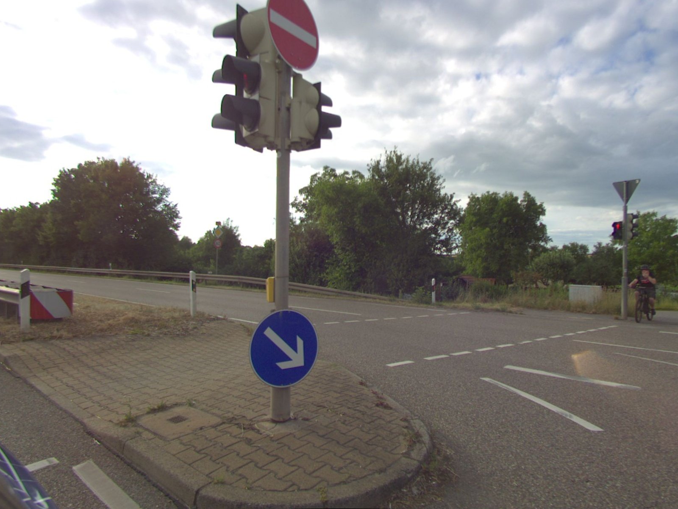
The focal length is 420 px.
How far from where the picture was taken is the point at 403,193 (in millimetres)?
18874

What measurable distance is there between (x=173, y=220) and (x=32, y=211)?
3130 centimetres

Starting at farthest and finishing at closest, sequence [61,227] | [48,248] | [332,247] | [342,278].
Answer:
1. [48,248]
2. [61,227]
3. [332,247]
4. [342,278]

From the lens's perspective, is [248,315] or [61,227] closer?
[248,315]

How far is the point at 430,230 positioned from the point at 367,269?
3921mm

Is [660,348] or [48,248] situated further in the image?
[48,248]

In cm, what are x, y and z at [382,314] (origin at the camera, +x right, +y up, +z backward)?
(140, -188, -1372)

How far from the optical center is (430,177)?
2104cm

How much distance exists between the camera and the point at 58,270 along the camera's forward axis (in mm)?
48085

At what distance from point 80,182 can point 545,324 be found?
4797cm

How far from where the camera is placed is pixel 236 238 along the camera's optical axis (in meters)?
51.1

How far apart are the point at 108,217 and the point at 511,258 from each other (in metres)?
46.3

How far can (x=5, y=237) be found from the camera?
70.2 m

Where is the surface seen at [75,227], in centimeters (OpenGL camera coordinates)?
(-3055, 300, -4932)

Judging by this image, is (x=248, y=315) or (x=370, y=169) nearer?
(x=248, y=315)

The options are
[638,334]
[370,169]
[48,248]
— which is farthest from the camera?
[48,248]

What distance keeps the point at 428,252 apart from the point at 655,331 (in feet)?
36.4

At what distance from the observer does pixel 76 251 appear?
2051 inches

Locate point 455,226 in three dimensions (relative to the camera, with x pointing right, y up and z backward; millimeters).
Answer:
(5732, 1324, -20695)

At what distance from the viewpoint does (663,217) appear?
52282mm

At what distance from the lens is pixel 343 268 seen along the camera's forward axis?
23718 mm

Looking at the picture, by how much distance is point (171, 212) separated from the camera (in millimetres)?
45834

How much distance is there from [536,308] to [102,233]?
39.9 metres
